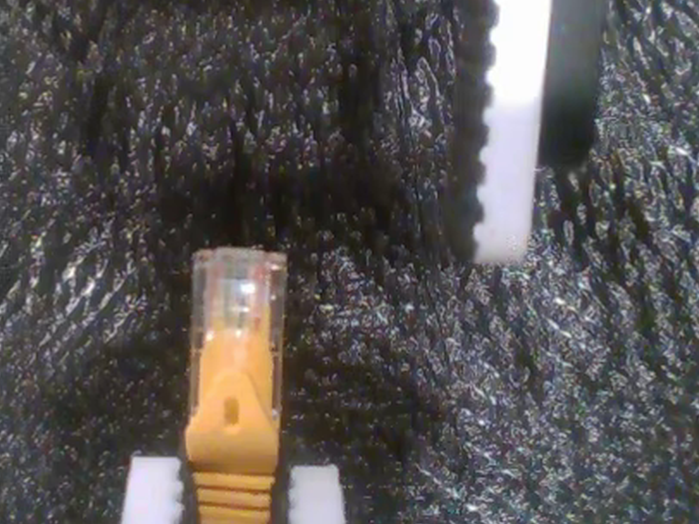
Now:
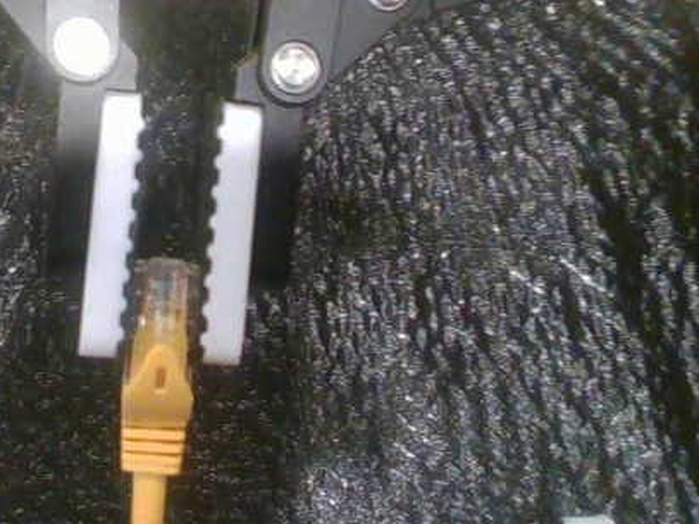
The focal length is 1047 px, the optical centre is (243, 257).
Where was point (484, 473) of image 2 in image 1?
[656, 378]
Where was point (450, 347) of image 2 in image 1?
[603, 239]
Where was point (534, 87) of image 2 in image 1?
out of view
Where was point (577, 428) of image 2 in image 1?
out of view
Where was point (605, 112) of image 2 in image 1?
out of view
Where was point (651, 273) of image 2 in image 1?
out of view
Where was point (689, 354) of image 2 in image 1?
out of view
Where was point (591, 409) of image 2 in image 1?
out of view
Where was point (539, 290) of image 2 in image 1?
out of view
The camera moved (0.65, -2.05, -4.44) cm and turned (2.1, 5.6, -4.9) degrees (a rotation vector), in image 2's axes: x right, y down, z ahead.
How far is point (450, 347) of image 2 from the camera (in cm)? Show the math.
Same point in image 1: (603, 239)
Lens distortion: small
Without the rotation = (603, 239) rotated by (-2.1, -5.6, 4.9) degrees = (491, 303)
Parallax in y = 303 - 347 = -44 px
Pixels from centre = 303 - 257 = 46 px
Depth = (focal length * move down - pixels from centre * move ahead) / parallax = (1047 * (-2.05) - 46 * (-4.44)) / (-44) = (-2146.35 - (-204.24)) / (-44) = -1942.11 / (-44) = 44.1 cm
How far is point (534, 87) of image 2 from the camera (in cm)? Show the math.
Same point in image 1: out of view, so can't triangulate
Estimated depth: about 46.8 cm
